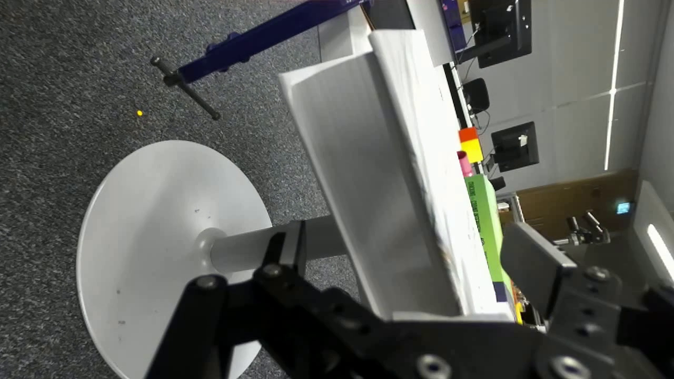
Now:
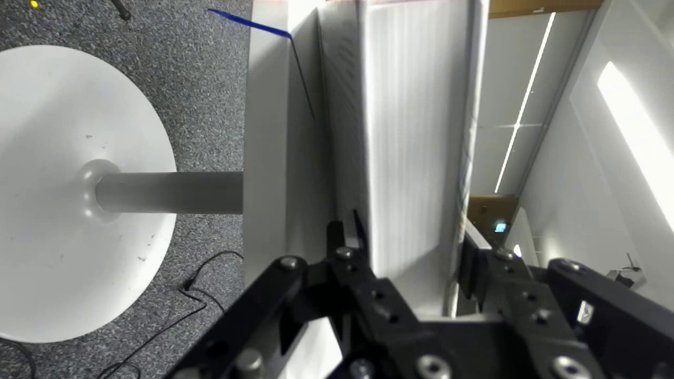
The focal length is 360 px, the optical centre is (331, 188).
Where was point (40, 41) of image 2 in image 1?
[148, 141]
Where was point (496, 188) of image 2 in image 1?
[605, 165]
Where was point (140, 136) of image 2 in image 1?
[236, 199]
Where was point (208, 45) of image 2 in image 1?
[276, 102]
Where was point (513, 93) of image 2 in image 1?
[598, 58]
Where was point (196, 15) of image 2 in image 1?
[261, 81]
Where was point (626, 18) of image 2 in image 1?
out of view
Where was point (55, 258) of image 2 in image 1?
hidden
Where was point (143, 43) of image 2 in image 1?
[223, 118]
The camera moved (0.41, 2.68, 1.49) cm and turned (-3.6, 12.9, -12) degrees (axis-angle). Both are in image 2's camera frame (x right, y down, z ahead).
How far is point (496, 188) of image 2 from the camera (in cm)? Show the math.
Match in image 1: (605, 165)
Lens distortion: small
Without the rotation = (605, 165) rotated by (3.6, -12.9, 12) degrees = (496, 189)
Disparity in y = 189 - 188 = 1 px, too small to triangulate
Depth by eye ≈ 618.6 cm
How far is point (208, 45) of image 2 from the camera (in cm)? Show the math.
Match in image 1: (276, 102)
Lens distortion: small
Without the rotation = (276, 102) rotated by (3.6, -12.9, 12) degrees = (211, 53)
Disparity in y = 53 - 45 = 8 px, too small to triangulate
Depth by eye ≈ 148.1 cm
